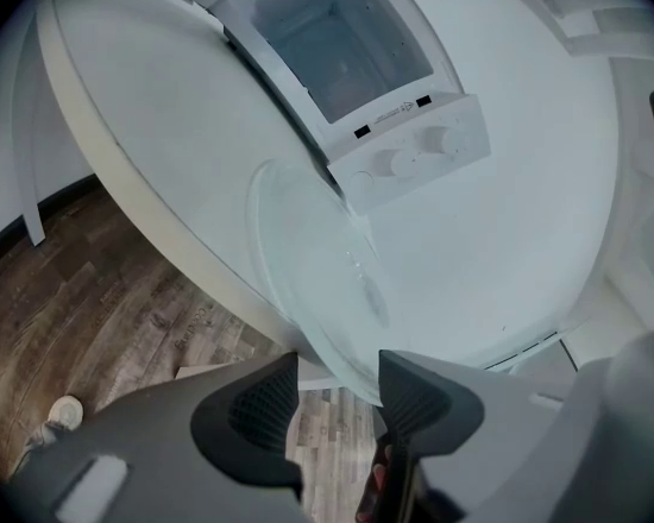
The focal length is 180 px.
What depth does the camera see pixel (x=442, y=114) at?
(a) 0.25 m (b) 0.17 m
(b)
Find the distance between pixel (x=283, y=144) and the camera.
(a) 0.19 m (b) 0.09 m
(a)
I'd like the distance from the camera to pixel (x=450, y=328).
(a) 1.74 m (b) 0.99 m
(b)
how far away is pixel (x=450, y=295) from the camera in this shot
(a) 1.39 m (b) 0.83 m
(b)
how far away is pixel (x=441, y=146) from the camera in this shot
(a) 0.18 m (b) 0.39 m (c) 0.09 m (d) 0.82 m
(a)
